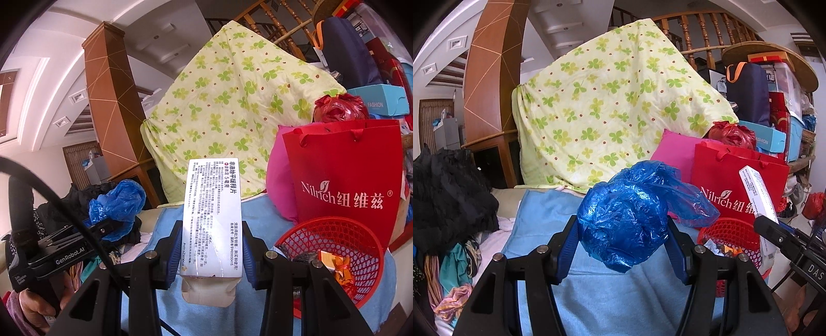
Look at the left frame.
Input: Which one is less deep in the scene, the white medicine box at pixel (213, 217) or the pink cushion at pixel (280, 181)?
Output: white medicine box
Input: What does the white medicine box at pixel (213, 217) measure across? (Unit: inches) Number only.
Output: 1.7
